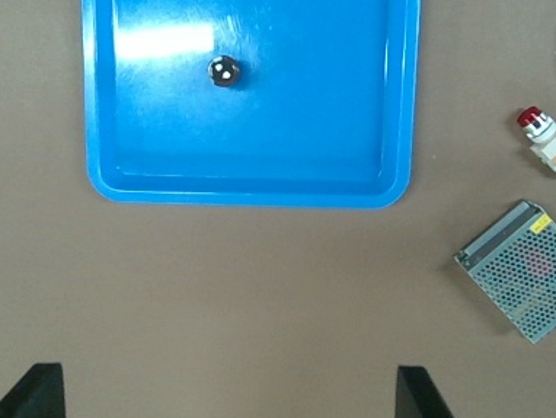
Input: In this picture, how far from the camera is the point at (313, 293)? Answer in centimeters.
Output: Maybe 63.8 centimeters.
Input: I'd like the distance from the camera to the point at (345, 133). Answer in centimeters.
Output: Roughly 60.0 centimeters.
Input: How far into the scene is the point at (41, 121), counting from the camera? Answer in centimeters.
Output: The camera is 59.9 centimeters from the point at (41, 121).
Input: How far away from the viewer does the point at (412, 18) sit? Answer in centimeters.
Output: Around 55.2 centimeters.
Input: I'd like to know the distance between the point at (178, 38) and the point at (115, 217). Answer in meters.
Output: Somewhere around 0.206 meters.
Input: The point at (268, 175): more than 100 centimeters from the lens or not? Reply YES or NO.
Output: NO
